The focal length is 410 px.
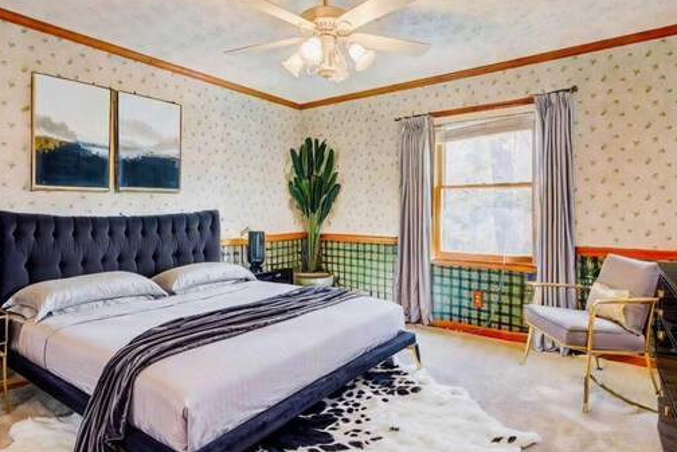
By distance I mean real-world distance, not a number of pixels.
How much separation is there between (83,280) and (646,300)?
3.95 m

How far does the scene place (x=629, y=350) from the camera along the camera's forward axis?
9.60 ft

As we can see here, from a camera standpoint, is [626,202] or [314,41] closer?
[314,41]

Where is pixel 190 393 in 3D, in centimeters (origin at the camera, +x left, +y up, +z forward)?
(64, -72, 181)

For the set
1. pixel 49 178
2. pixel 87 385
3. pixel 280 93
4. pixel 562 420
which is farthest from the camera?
pixel 280 93

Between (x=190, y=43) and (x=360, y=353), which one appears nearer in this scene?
(x=360, y=353)

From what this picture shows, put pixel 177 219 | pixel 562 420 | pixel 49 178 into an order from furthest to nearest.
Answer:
1. pixel 177 219
2. pixel 49 178
3. pixel 562 420

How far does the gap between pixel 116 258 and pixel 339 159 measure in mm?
2919

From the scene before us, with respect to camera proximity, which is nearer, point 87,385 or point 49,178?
point 87,385

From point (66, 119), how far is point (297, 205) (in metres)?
2.89

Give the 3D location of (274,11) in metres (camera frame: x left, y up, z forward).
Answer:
(0.36, 1.22, 2.27)

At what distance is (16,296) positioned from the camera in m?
2.90

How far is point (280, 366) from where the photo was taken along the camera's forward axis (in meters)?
2.23

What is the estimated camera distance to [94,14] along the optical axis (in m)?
3.03

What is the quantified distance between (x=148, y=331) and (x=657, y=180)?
159 inches

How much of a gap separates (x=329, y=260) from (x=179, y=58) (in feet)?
10.1

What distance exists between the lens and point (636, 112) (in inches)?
138

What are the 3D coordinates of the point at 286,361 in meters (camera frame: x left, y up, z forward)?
(0.28, -0.73, 2.27)

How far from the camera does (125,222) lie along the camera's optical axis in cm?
373

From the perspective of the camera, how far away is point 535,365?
3.60m

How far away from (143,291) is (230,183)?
186 cm

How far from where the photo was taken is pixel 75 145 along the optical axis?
3460mm

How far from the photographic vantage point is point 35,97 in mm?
3182
